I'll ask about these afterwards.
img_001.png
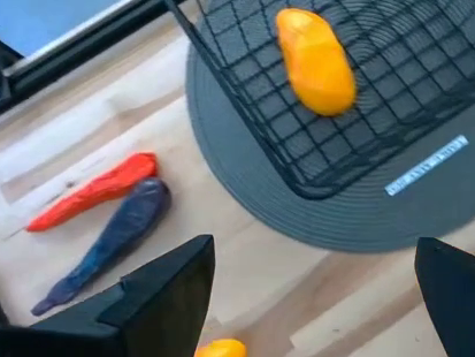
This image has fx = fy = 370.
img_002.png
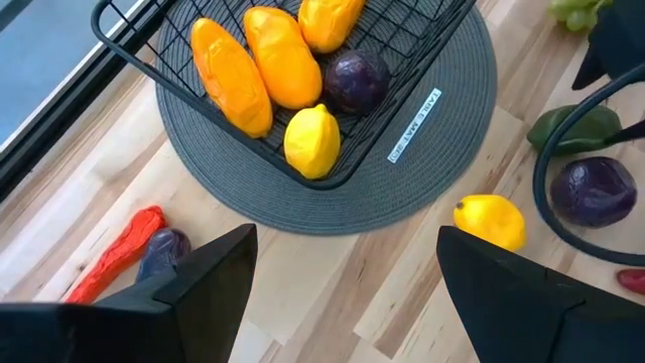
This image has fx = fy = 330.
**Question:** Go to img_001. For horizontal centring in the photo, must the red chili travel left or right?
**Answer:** right

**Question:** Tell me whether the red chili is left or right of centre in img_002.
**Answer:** left

